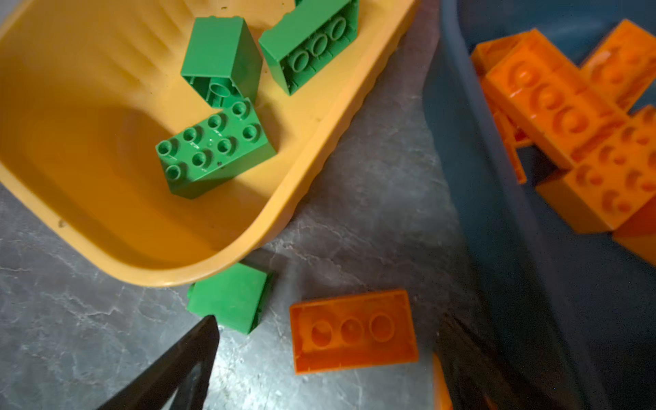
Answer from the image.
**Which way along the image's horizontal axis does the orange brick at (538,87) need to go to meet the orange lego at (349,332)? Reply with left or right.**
left

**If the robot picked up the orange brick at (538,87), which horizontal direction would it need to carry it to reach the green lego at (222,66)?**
left

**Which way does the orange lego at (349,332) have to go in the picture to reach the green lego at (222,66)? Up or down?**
up

